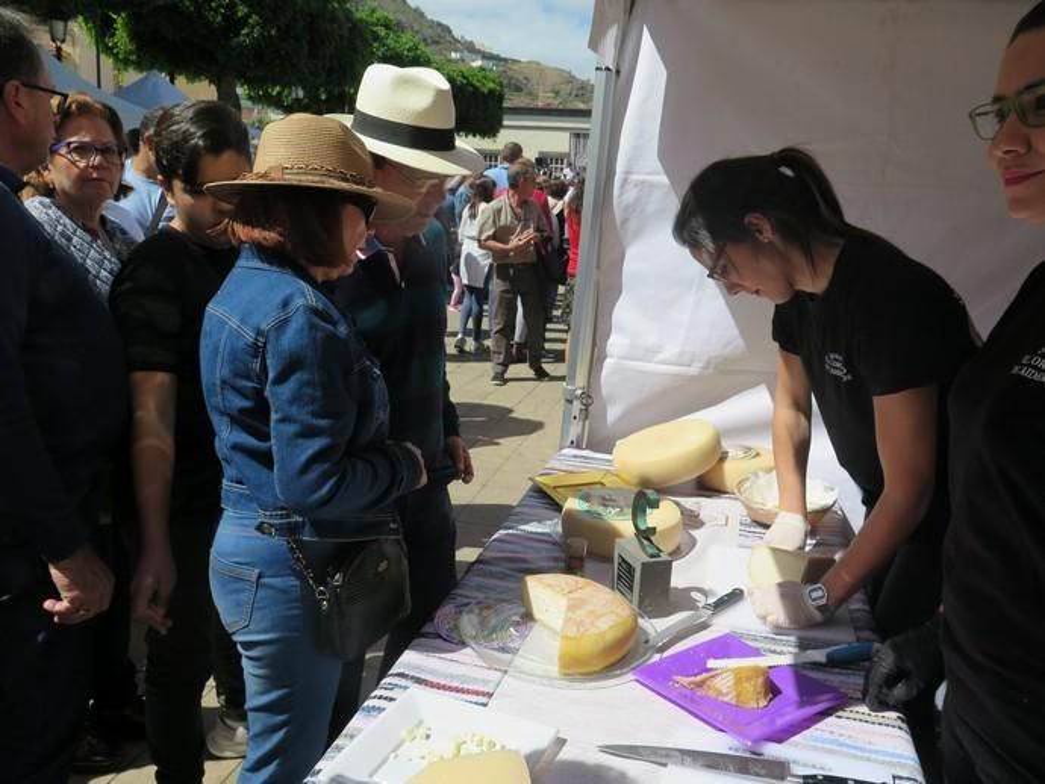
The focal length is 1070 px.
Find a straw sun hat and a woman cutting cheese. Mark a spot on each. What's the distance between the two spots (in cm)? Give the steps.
Straw sun hat: pixel (314, 164), depth ≈ 166.6 cm
Woman cutting cheese: pixel (847, 365), depth ≈ 183.2 cm
Gap in the image plane ≈ 93.0 cm
Depth gap = 183.2 - 166.6 = 16.6 cm
Distance = sqrt(gap in the image plane^2 + depth gap^2) = sqrt(93.0^2 + 16.6^2) = 94.5 cm
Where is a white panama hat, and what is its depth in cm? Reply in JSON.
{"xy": [411, 120], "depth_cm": 216.0}
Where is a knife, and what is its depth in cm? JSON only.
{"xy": [801, 657], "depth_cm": 164.9}
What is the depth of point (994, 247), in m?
2.563
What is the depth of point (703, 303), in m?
2.765
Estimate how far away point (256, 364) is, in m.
1.593
